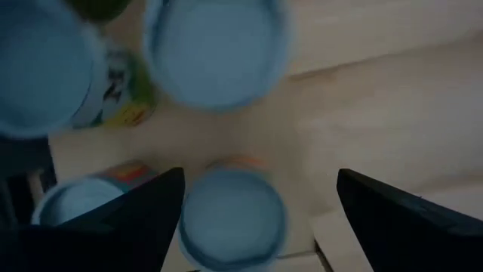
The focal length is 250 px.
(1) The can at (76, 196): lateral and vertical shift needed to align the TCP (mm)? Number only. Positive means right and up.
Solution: [-111, -28]
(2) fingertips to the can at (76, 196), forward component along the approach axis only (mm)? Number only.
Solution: 29
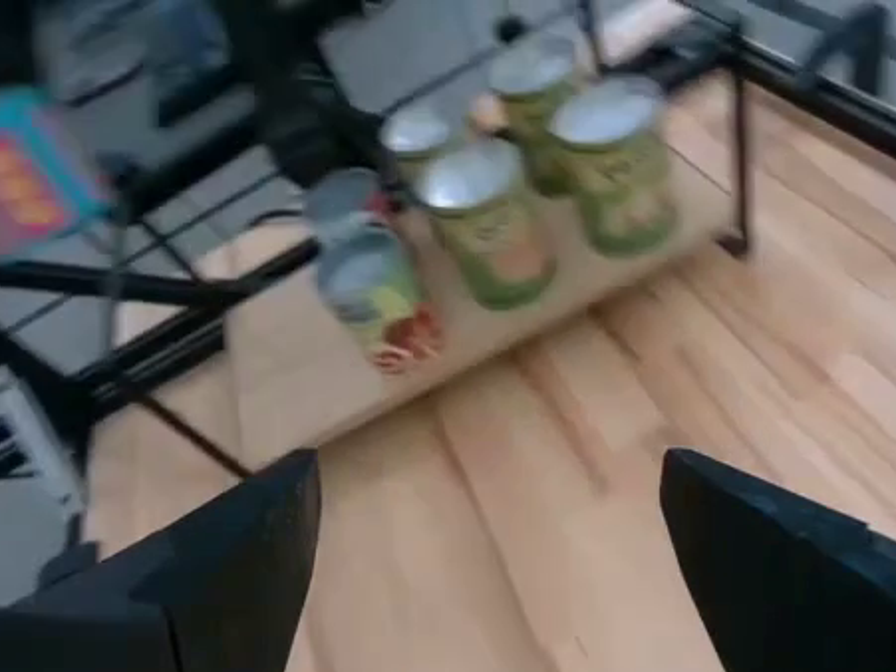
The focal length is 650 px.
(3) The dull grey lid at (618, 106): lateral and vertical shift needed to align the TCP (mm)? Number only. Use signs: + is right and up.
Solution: [101, 65]
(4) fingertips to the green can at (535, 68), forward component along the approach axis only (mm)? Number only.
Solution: 414
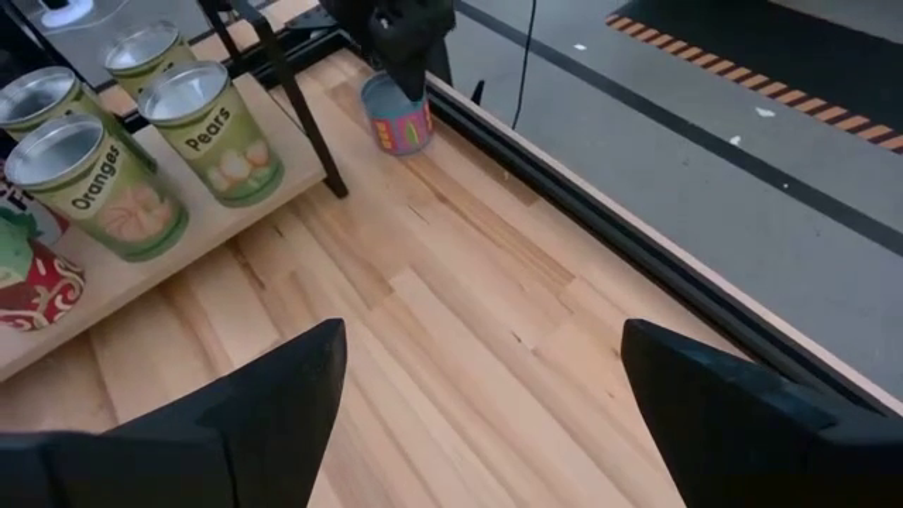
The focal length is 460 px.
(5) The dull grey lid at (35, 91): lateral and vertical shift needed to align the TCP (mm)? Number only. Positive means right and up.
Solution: [-339, 53]
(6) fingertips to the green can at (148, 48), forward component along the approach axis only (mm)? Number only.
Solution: 316
